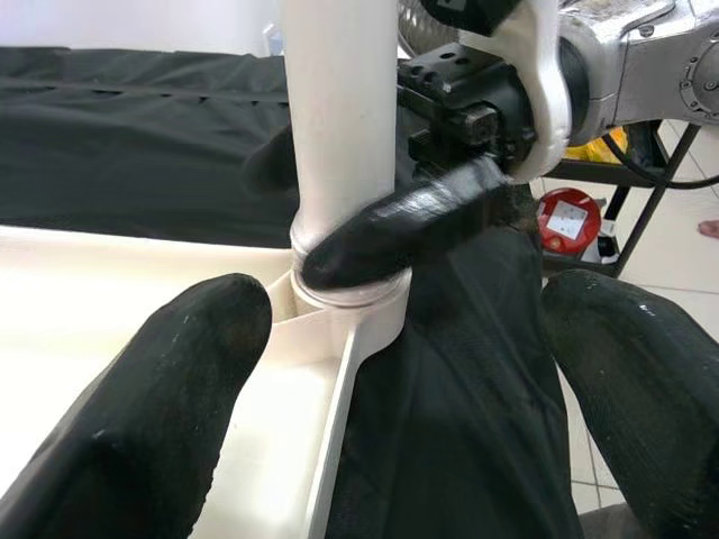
* **depth at pixel 404,378:** 8.4 in
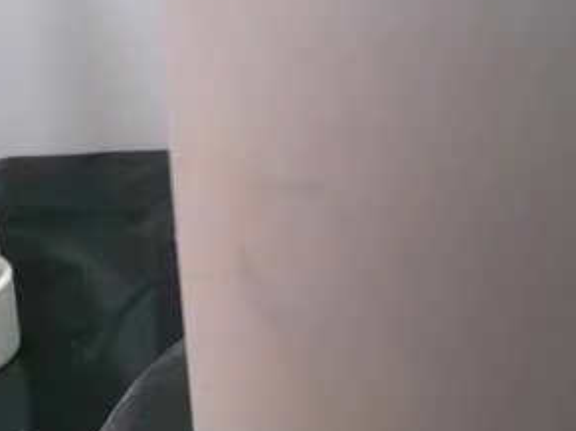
* **depth at pixel 371,259:** 2.0 in
